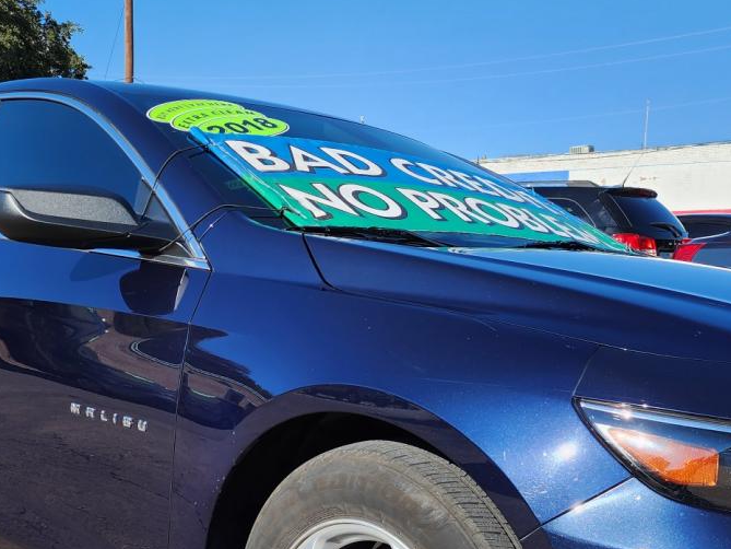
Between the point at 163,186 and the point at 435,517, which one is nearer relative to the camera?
the point at 435,517

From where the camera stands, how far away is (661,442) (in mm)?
1542

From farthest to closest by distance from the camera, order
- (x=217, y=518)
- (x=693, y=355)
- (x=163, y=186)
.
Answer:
1. (x=163, y=186)
2. (x=217, y=518)
3. (x=693, y=355)

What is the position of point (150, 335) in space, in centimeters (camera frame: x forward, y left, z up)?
(224, 44, -13)

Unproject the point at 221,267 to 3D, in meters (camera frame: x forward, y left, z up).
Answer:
(2.21, 0.29, 0.01)

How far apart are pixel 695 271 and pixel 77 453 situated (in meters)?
1.42

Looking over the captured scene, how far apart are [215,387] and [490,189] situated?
4.33 ft

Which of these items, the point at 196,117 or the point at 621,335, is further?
the point at 196,117

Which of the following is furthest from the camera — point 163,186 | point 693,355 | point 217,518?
point 163,186

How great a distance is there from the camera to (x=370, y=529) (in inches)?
70.9

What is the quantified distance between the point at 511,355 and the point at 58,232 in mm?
1078

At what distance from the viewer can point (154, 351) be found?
221 centimetres

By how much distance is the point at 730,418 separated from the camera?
1.54 metres

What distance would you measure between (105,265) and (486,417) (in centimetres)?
112

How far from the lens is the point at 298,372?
6.37ft

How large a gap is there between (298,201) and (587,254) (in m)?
0.70

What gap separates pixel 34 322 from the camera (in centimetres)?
251

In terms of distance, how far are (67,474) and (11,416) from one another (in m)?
0.25

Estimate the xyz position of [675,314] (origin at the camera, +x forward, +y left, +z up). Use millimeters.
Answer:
(1772, -527, -68)

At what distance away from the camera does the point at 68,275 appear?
2.50m

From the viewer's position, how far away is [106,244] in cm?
234

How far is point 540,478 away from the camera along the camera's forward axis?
1.59m

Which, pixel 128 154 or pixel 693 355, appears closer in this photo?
pixel 693 355
